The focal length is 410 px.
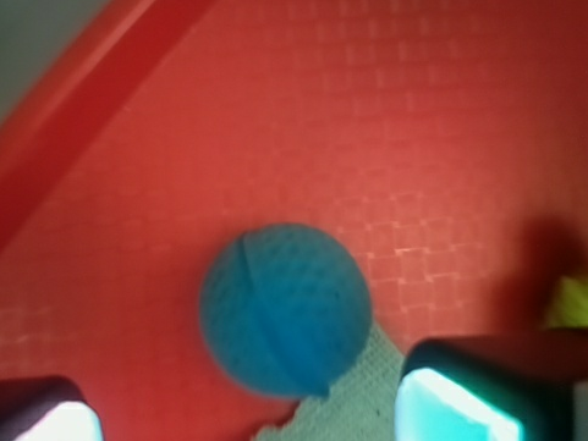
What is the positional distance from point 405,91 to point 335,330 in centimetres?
7.4

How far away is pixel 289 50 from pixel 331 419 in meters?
0.104

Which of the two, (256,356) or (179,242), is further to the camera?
(179,242)

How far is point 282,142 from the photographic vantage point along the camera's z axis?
0.386ft

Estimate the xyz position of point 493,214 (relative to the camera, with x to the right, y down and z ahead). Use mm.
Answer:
(57, -2, 120)

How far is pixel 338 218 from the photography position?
11.6cm

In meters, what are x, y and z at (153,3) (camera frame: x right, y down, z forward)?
(-0.037, -0.059, 0.106)

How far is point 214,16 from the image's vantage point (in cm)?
11.8

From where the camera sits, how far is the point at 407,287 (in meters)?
0.115

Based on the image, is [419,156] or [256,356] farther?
[419,156]

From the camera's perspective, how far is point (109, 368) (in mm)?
105

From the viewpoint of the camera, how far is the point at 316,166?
4.63 inches

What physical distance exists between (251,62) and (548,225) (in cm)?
9.9

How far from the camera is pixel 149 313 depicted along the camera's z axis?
4.24 inches

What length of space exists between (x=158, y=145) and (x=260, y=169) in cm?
3.0

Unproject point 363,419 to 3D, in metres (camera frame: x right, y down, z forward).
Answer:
(0.019, 0.053, 0.105)

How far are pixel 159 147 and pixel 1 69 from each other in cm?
6.6

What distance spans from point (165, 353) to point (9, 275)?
51 millimetres

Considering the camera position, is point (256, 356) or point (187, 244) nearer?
point (256, 356)

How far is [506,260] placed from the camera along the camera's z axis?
0.119m

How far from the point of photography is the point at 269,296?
84 millimetres
